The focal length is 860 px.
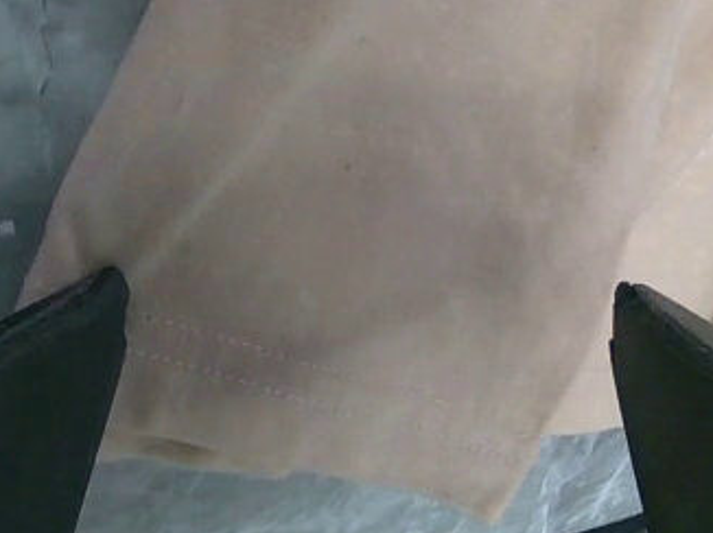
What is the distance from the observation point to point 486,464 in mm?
227

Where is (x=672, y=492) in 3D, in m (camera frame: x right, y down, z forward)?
(0.043, 0.030, 0.116)

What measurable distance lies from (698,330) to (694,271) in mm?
138

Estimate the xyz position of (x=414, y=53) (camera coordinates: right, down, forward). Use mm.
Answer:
(11, -41, 162)

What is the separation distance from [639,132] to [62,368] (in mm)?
137

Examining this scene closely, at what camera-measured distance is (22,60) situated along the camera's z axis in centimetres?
13.0

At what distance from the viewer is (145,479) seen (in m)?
0.183

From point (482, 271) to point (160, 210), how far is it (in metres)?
0.077

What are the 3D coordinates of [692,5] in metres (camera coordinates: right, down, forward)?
(0.078, -0.061, 0.191)

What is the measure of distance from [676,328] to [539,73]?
7.9 centimetres

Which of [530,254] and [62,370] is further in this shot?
[530,254]

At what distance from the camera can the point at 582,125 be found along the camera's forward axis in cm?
18.8

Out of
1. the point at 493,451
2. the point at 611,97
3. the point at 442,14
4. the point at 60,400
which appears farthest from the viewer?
the point at 493,451

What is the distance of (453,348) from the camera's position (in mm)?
202

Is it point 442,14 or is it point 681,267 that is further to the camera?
point 681,267

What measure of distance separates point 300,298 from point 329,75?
0.152ft

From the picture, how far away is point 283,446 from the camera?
191mm

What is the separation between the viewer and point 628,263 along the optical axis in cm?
22.5

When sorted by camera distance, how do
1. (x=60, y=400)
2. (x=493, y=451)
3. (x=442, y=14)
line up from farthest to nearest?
(x=493, y=451) → (x=442, y=14) → (x=60, y=400)

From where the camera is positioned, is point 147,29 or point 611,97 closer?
point 147,29

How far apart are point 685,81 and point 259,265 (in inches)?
4.50

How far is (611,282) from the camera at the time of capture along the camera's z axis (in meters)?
0.219

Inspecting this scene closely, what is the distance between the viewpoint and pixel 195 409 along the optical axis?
0.574 feet
